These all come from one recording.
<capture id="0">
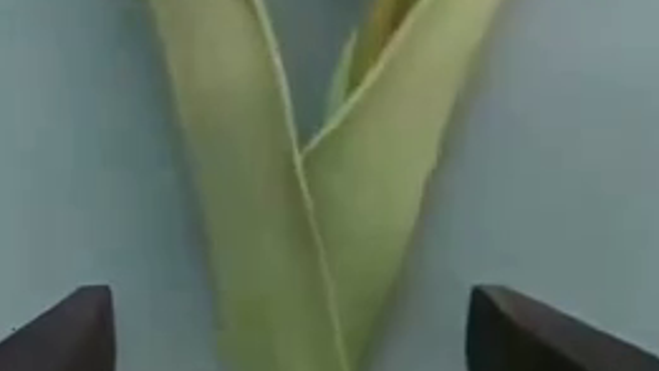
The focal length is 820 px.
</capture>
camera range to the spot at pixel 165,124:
12 centimeters
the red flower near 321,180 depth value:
11 centimeters
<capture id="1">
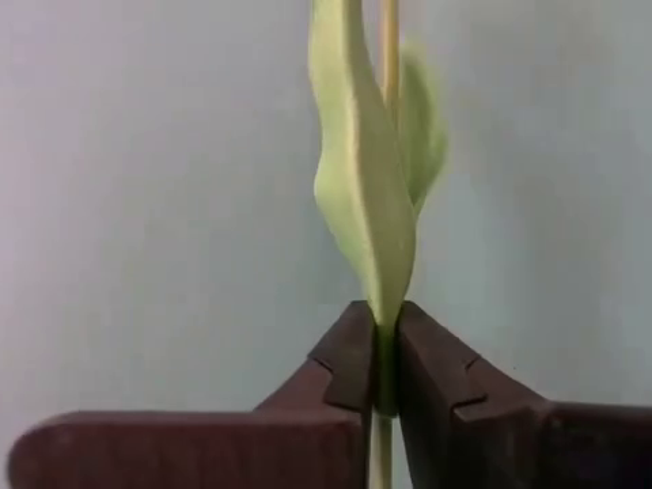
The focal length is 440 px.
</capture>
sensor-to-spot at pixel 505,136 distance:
16 centimeters
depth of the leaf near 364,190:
10 centimeters
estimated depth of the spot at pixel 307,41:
16 centimeters
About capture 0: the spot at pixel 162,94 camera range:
11 centimeters
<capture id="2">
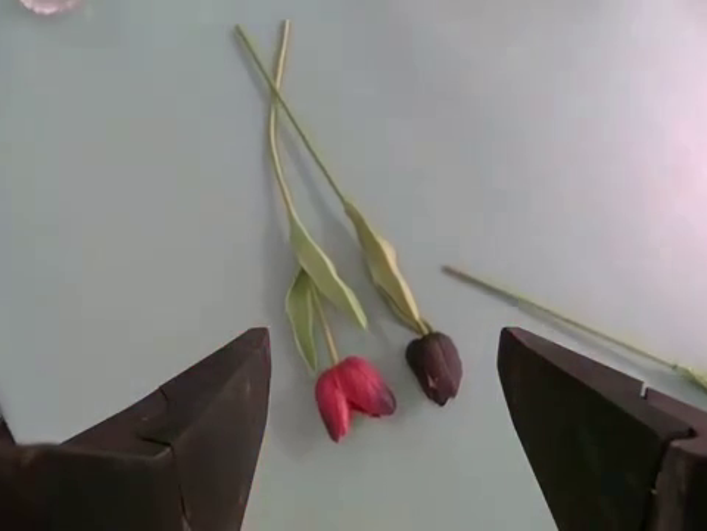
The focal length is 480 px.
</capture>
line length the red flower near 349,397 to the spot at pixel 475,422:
10 centimeters
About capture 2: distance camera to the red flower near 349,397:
30 centimeters
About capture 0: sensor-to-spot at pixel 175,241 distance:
12 centimeters
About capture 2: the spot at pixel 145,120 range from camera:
36 centimeters
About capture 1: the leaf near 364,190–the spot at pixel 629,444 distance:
7 centimeters
